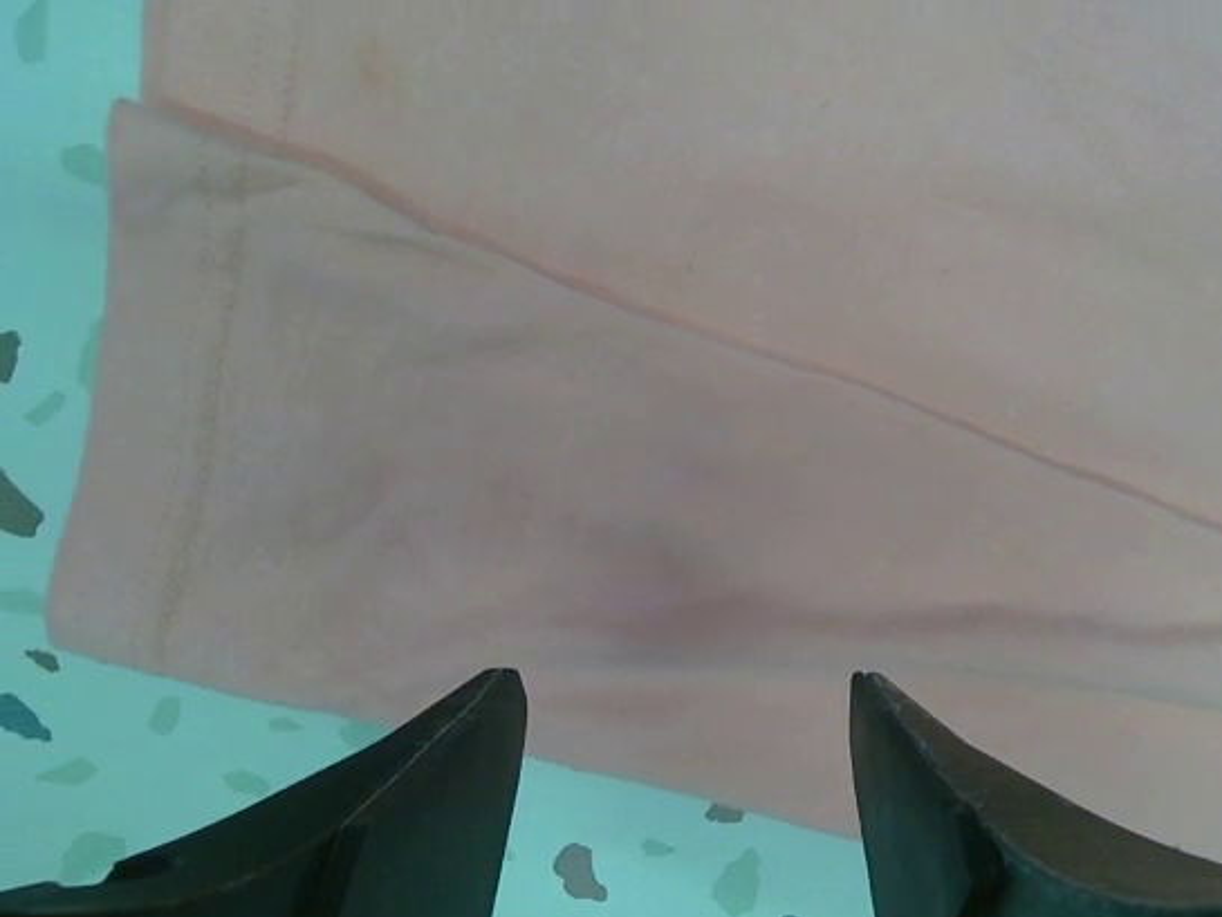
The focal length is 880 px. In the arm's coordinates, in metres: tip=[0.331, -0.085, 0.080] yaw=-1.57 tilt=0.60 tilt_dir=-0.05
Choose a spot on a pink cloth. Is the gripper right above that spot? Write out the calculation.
Pink cloth: pixel (689, 364)
Where the gripper would land: (684, 577)
Error right in the image ≈ 0.002 m
Error up in the image ≈ 0.051 m
Image right, in the arm's axes = (cos(yaw), sin(yaw)) = (cos(-1.57), sin(-1.57)) = (0.001, -1.000)
Image up, in the arm's axes = (-sin(yaw), cos(yaw)) = (1.000, 0.001)
Move = error right * image right + error up * image up = 0.002 * (0.001, -1.000) + 0.051 * (1.000, 0.001) = (0.051, -0.002) m
New position = tip + move = (0.331, -0.085) + (0.051, -0.002) = (0.382, -0.087) m
Length of the move = sqrt(0.051^2 + (-0.002)^2) = 0.051 m
Lined up (within 0.02 m)? 0.051 >= 0.02, so no
